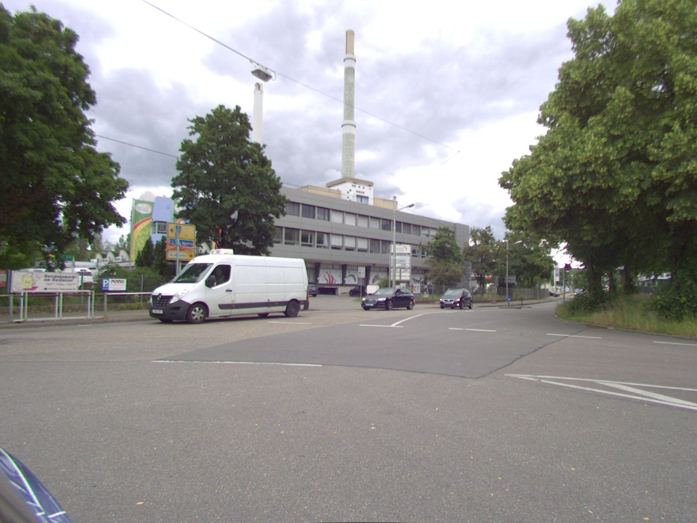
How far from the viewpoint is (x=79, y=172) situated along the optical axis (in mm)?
17669

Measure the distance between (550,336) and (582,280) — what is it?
1609cm

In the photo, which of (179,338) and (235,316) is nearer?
(179,338)

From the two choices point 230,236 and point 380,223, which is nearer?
point 230,236

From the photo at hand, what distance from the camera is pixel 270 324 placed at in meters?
14.8

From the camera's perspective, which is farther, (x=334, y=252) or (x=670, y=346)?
(x=334, y=252)

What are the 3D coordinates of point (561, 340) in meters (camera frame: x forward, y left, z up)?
(11.46, -5.72, -2.06)

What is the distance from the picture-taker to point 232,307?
608 inches

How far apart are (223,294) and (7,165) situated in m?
9.78

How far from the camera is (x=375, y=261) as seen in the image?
6244cm

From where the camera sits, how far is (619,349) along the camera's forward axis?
32.1ft

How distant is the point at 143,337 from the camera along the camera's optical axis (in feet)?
35.9

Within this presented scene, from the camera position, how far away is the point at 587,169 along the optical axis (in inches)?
586

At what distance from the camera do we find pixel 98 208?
18.9 meters

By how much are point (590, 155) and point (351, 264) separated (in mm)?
46765

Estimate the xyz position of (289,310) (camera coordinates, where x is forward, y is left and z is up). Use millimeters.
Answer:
(17585, 2368, -1919)

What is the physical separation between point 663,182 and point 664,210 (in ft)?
3.40

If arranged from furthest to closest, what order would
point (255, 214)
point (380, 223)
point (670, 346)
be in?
1. point (380, 223)
2. point (255, 214)
3. point (670, 346)

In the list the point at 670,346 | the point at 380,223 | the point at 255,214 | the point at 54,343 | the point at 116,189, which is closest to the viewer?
the point at 54,343

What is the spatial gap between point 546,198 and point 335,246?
139 ft

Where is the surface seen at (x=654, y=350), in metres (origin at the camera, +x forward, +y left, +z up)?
(9.84, -7.13, -2.00)

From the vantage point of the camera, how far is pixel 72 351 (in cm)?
869

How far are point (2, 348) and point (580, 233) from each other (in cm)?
2462
